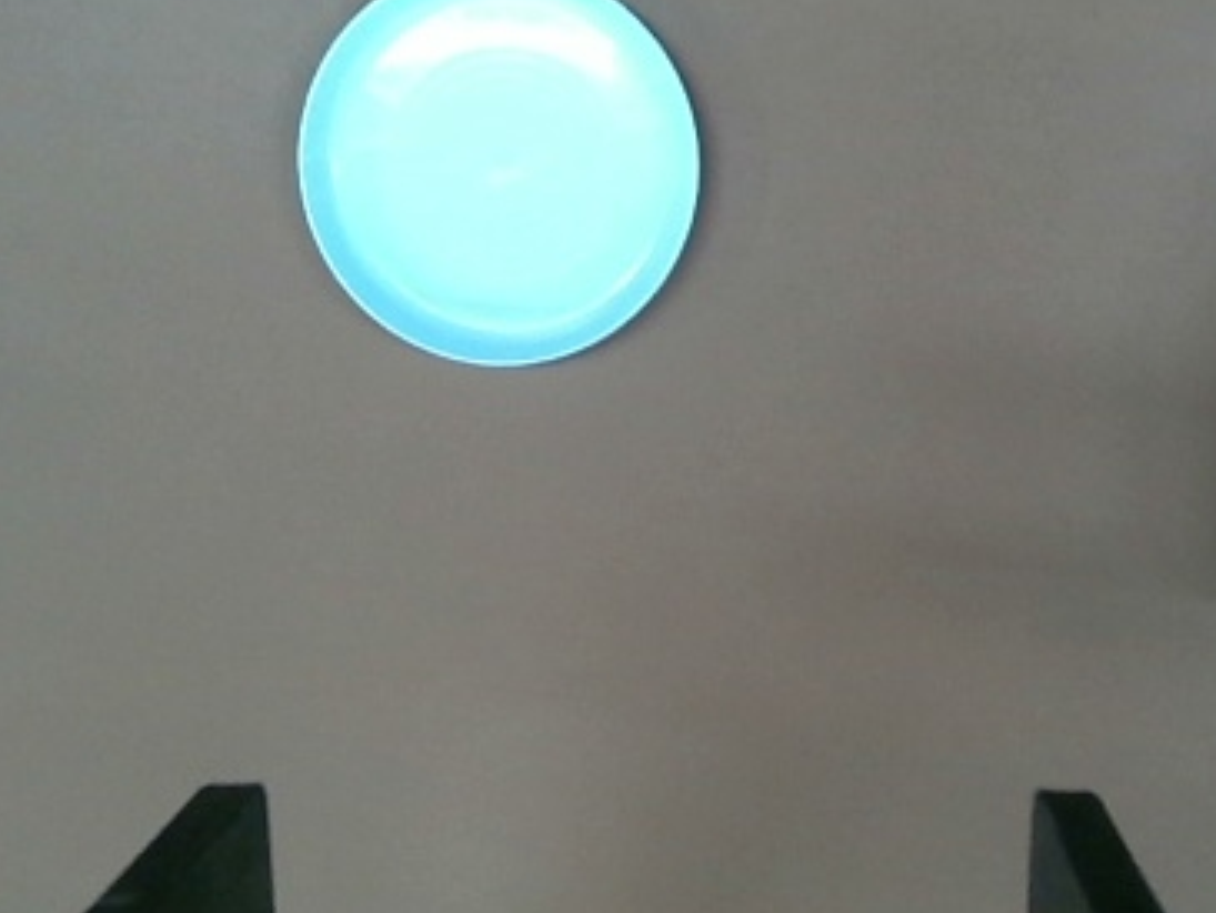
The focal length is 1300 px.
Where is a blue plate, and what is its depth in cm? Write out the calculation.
Position in the image: (501, 134)
Endpoints: (301, 163), (697, 163)
Size in the image = 697 - 301 = 396 px
Real size ≈ 18.4 cm
Depth = focal length * real size / size in the image = 1300 * 18.4 / 396 = 60.4 cm
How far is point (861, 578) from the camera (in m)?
0.647
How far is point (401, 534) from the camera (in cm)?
64.5
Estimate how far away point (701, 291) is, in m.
0.623
